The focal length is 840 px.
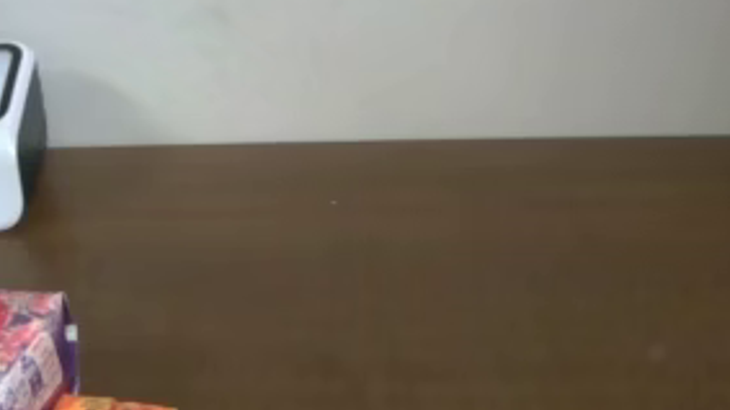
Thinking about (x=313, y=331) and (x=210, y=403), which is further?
(x=313, y=331)

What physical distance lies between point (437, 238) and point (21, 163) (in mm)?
260

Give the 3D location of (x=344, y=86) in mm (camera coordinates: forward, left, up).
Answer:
(620, 17, 86)

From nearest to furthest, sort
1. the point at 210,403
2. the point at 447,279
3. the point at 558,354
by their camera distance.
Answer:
the point at 210,403 < the point at 558,354 < the point at 447,279

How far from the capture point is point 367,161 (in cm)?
60.0

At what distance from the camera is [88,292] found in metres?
0.45

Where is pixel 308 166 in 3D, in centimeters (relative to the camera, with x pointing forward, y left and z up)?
(59.5, 4.2, 2.7)

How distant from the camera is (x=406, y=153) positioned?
0.61m

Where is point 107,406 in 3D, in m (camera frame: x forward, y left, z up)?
(0.321, 0.103, -0.080)

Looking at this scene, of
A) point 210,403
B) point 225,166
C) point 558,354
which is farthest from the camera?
point 225,166

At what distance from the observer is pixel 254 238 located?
50.3cm

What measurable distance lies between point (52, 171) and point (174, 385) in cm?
27.2

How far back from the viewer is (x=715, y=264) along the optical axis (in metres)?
0.48

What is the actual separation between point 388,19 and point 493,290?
0.23m

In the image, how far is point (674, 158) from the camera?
1.996 ft

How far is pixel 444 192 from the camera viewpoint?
0.56 metres

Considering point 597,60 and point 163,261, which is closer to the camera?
point 163,261

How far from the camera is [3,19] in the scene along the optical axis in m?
0.59

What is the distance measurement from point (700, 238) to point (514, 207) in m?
0.11

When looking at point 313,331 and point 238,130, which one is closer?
point 313,331

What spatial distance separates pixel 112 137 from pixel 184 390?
31.2 cm

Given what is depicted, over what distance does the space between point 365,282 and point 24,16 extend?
329 mm

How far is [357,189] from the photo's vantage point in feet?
1.84
